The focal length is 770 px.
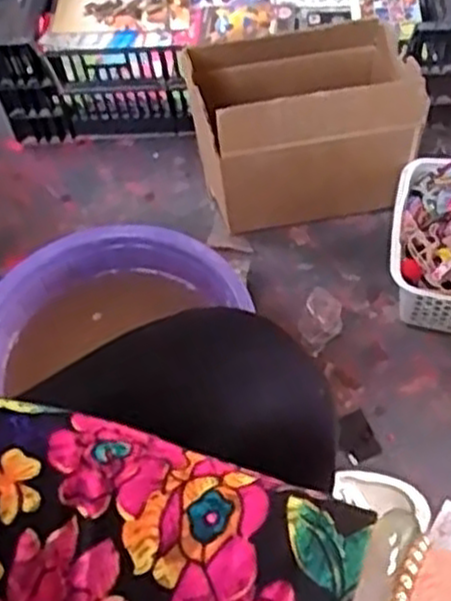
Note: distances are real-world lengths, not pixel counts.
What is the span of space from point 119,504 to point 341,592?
8.3cm

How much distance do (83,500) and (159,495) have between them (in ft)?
0.088

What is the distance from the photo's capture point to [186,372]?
1.185ft

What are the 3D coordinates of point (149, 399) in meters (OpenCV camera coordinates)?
(-0.035, 0.045, 0.362)

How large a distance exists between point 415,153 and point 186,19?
425 millimetres

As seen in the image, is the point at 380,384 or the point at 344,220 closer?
the point at 380,384

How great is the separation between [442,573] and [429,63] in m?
0.773

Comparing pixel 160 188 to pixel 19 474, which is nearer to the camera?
pixel 19 474

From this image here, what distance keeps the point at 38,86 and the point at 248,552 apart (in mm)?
847

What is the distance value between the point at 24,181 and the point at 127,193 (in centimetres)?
15.1

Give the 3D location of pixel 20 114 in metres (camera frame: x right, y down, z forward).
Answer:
(-0.273, -0.249, 1.033)

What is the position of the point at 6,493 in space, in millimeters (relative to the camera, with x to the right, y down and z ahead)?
(-77, 68, 286)

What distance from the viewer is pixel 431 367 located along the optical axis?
86.3 centimetres

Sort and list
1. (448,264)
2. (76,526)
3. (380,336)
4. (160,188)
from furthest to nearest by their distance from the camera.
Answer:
(160,188) → (380,336) → (448,264) → (76,526)

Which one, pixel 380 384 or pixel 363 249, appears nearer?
pixel 380 384

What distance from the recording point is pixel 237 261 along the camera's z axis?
0.945m

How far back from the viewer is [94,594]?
273 millimetres

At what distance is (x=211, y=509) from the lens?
0.279 meters

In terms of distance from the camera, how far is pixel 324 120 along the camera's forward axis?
31.42 inches

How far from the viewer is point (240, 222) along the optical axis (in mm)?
950

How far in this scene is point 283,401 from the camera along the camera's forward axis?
1.237ft

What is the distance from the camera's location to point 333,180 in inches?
34.97

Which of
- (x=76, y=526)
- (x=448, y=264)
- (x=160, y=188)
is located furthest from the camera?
(x=160, y=188)
